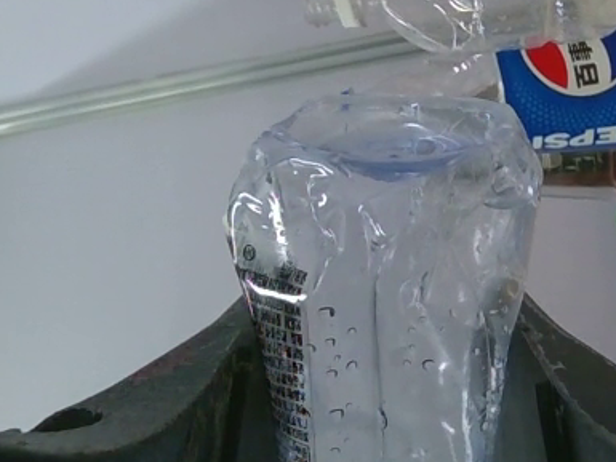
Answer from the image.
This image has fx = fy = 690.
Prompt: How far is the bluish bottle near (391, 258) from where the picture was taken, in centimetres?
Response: 9.7cm.

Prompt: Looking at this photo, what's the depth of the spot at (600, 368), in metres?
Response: 0.087m.

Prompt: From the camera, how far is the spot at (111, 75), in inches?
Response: 40.3in.

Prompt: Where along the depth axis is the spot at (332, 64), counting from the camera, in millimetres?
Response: 976mm.

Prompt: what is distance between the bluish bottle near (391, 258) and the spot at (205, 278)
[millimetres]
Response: 873mm.

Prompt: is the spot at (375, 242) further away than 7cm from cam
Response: Yes.

